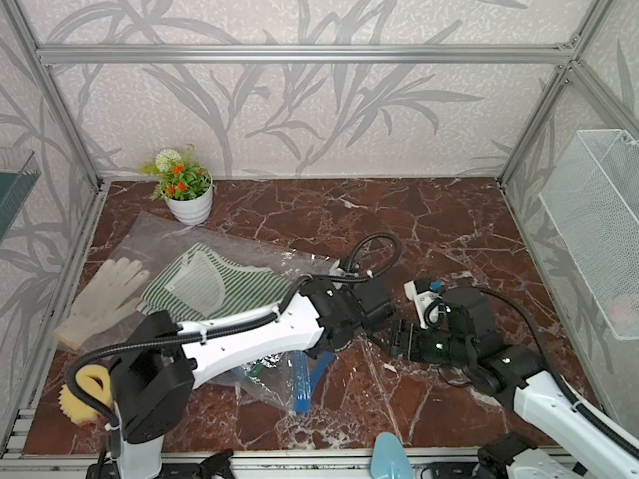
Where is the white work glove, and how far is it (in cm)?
(116, 280), 101.6 cm
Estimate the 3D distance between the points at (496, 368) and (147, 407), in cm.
45.5
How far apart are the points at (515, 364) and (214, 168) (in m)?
0.902
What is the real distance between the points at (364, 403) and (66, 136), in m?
0.952
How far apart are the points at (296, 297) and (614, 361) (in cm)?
76.3
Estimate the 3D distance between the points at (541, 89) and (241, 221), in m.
0.816
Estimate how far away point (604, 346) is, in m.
0.915
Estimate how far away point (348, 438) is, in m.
0.805
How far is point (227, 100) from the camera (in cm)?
108.3
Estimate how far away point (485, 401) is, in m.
0.850
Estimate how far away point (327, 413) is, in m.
0.834
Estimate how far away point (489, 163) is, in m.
1.239
